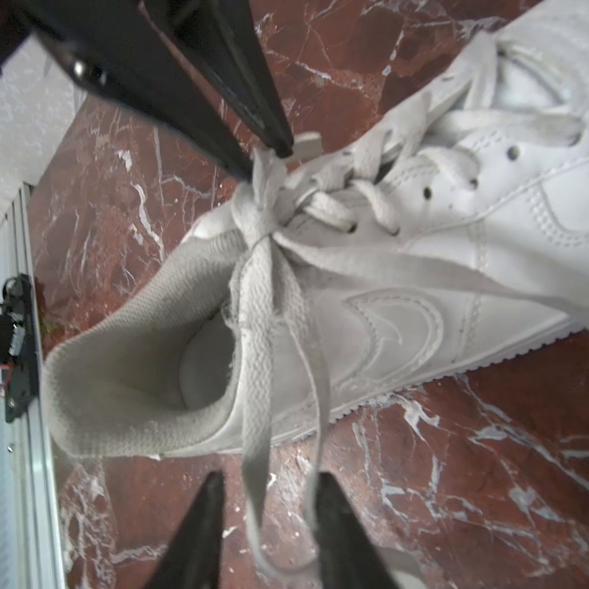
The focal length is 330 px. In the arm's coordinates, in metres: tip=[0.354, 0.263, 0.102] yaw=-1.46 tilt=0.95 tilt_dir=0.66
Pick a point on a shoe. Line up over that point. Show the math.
Shoe: at (547, 182)
Where the gripper would land: (369, 451)
Error right in the picture: about 0.081 m
Error up in the picture: about 0.079 m
Picture right, in the arm's axes = (cos(yaw), sin(yaw)) = (cos(-1.46), sin(-1.46)) = (0.111, -0.994)
Picture up, in the arm's axes = (-sin(yaw), cos(yaw)) = (0.994, 0.111)
Move = error right * picture right + error up * picture up = 0.081 * (0.111, -0.994) + 0.079 * (0.994, 0.111) = (0.088, -0.072) m
Target = tip + move = (0.354, 0.263) + (0.088, -0.072) = (0.442, 0.191) m
Distance to move = sqrt(0.088^2 + (-0.072)^2) = 0.114 m
Lined up already (within 0.02 m)? 0.114 >= 0.02, so no
